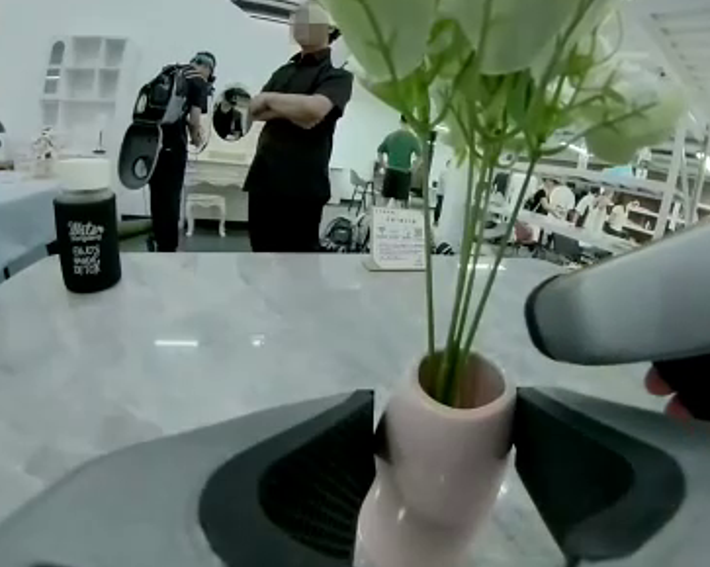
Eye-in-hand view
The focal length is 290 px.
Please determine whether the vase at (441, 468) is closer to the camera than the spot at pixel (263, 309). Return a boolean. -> true
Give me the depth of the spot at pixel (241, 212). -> 313.7 centimetres
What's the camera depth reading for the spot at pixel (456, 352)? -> 9.7 centimetres
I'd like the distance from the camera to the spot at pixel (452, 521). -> 9.1 centimetres
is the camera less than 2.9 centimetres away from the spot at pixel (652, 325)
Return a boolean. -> false
